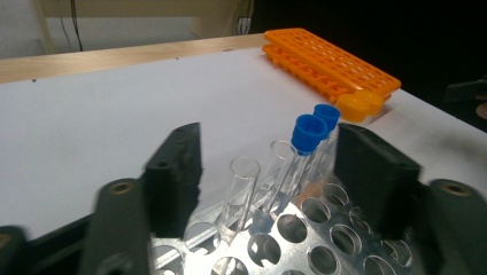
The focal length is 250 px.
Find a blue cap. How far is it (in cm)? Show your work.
Location: (309, 133)
Edges: (294, 145), (319, 119)
Size in pixels = √((319 − 294)² + (145 − 119)²) = 36 px
True size ≈ 1.9 cm
Distance = focal length × true size ÷ size in pixels = 250 × 1.9 ÷ 36 = 13.2 cm
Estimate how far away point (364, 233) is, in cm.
15.6
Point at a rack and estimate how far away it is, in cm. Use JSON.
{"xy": [287, 235], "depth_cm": 14.3}
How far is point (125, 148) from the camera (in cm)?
25.9
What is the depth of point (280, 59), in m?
0.473
